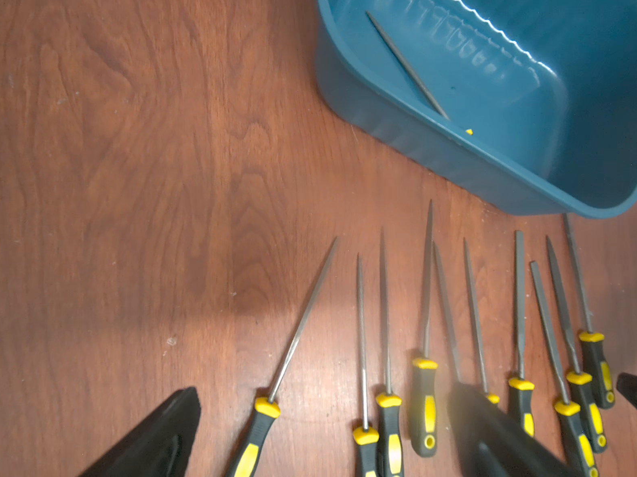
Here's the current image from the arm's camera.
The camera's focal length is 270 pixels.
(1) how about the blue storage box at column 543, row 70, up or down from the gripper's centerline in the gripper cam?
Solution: Up.
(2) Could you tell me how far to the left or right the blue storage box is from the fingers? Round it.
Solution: 19 centimetres right.
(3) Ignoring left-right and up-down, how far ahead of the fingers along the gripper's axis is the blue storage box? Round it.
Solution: 22 centimetres.
